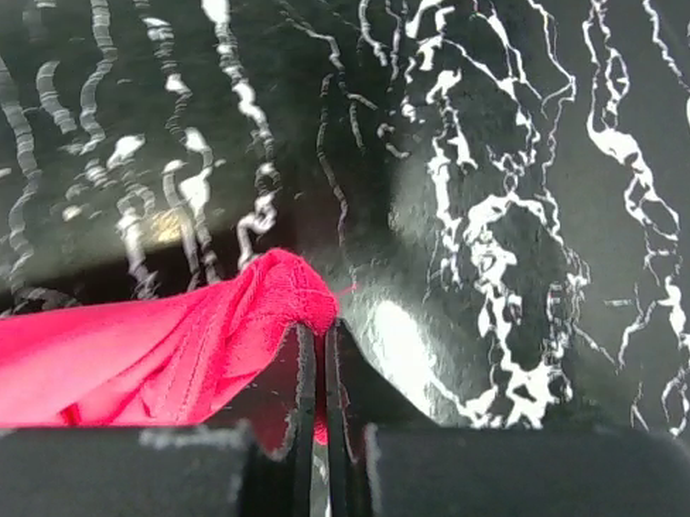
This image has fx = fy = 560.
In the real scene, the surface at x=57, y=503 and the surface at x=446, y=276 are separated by 31.5 centimetres, point to point.
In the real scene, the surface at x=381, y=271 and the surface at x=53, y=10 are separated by 24.3 centimetres, point to point.
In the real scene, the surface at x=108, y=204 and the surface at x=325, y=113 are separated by 14.3 centimetres, point to point.
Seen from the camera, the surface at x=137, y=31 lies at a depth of 31.1 centimetres.
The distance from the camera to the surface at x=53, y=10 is 31.0 centimetres.
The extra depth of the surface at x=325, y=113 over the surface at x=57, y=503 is 28.7 centimetres.
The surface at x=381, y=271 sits 33.7 centimetres from the camera.
